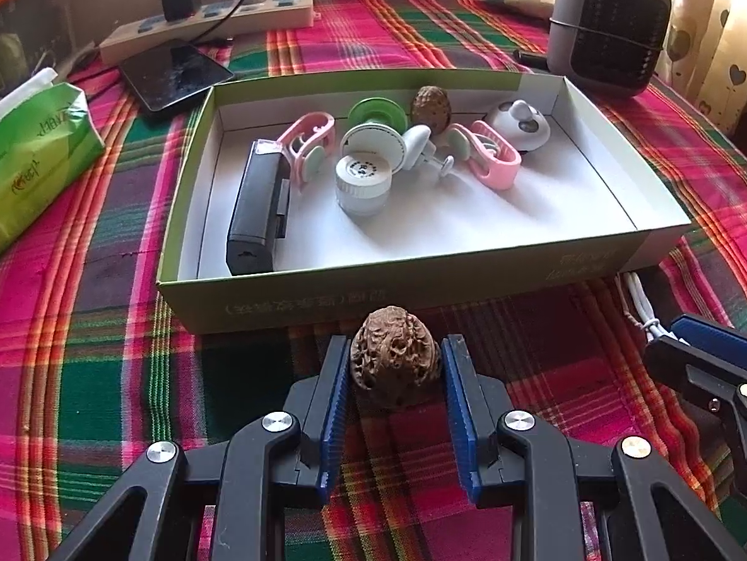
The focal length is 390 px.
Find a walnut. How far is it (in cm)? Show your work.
Pixel: (394, 355)
Edges: (368, 395), (420, 321)
Size in pixels = √((420 − 368)² + (395 − 321)²) = 90 px
Physical size ≈ 2.6 cm
Distance = focal length × physical size ÷ size in pixels = 390 × 2.6 ÷ 90 = 11.3 cm
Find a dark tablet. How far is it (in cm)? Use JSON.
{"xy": [170, 79], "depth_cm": 26.0}
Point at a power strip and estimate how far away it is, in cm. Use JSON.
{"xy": [289, 10], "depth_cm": 34.2}
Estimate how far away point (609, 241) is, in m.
0.146
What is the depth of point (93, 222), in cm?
17.5
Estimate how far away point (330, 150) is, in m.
0.215
